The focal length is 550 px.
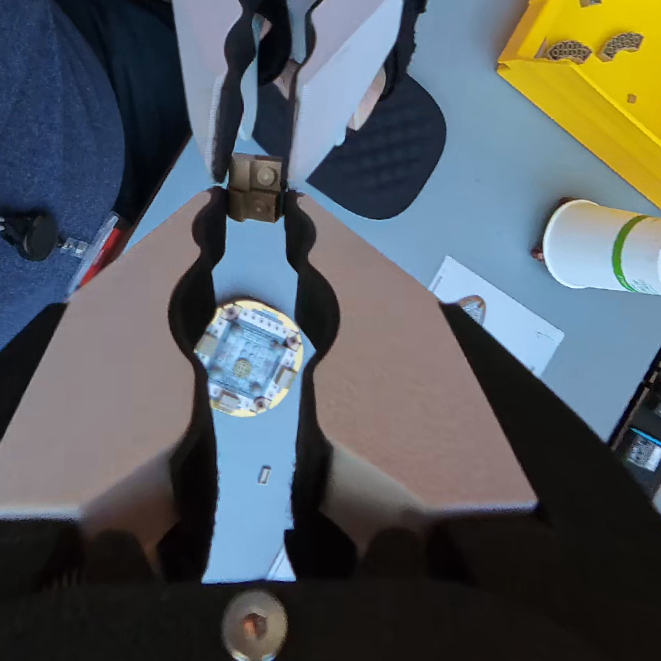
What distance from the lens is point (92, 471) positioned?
0.068m

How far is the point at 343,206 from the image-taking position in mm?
479

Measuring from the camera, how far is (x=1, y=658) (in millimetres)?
50

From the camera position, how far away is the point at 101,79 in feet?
1.272

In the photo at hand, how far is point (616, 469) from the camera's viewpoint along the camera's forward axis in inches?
3.02

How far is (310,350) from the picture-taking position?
1.715 feet

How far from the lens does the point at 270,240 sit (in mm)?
476

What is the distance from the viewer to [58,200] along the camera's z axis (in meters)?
0.348

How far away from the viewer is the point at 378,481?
7.2cm
